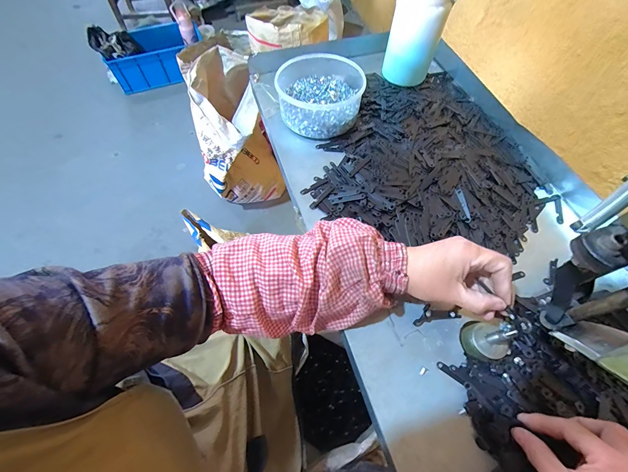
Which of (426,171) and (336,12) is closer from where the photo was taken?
(426,171)

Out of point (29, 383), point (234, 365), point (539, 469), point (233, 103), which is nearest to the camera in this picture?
point (29, 383)

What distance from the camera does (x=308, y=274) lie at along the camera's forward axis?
12.05 inches

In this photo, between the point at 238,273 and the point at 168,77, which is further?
the point at 168,77

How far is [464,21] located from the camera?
54.61 inches

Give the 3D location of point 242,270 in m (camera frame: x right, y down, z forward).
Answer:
(-0.079, 0.038, 0.315)

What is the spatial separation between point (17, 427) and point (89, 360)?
1.97 inches

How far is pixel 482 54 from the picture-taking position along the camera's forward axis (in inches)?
51.97

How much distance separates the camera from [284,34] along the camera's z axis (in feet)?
3.452

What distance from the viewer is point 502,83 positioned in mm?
1261

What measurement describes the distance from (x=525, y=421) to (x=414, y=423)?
0.106 metres

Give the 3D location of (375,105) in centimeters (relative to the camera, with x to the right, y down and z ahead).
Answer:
(11.4, -24.4, 53.2)

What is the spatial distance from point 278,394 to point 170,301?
0.371m

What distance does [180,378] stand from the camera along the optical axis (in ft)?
1.430

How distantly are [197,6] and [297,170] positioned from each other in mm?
2435

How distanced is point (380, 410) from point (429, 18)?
0.582 m

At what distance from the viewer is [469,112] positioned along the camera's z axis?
51.9cm

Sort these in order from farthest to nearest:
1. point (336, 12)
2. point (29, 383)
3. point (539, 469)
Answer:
point (336, 12) > point (539, 469) > point (29, 383)

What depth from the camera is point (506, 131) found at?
50.0cm

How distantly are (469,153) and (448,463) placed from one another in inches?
16.43

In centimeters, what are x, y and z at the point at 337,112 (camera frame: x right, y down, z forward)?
(4.1, -20.9, 48.2)

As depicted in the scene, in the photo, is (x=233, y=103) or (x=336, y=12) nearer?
(x=233, y=103)

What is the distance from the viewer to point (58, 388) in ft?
0.617
